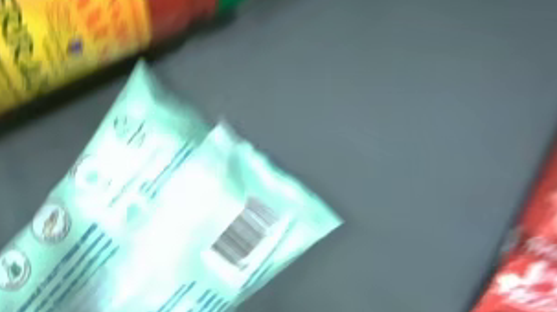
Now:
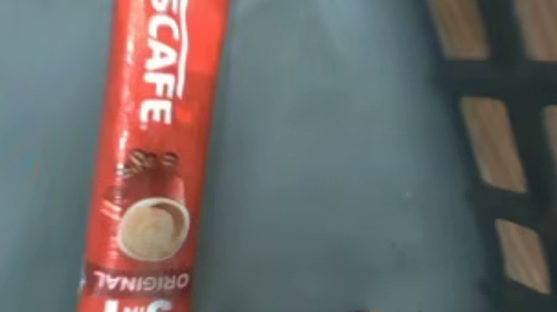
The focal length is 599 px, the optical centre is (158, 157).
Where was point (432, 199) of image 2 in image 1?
out of view
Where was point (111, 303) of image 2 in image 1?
[534, 265]
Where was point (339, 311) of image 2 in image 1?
out of view
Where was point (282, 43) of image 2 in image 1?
out of view
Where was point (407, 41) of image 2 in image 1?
out of view
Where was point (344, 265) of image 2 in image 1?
out of view
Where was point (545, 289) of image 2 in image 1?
out of view
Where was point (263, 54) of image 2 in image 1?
out of view
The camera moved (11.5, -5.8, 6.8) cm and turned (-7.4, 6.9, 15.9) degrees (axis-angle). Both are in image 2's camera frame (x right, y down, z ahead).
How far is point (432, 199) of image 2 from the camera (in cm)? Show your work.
In image 1: out of view, so can't triangulate
Depth ≈ 16.1 cm
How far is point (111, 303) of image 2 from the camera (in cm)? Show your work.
In image 1: (534, 265)
Lens distortion: small
Corrected for the turn = (534, 265) rotated by (7.4, -6.9, -15.9) degrees = (443, 93)
Disparity in x = 443 - 111 = 332 px
Pixels from centre = 443 - 158 = 285 px
Depth = (focal length * move right - pixels from centre * move ahead) / disparity = (599 * 11.5 - 285 * 6.8) / 332 = (6888.5 - 1938) / 332 = 4950.5 / 332 = 14.9 cm
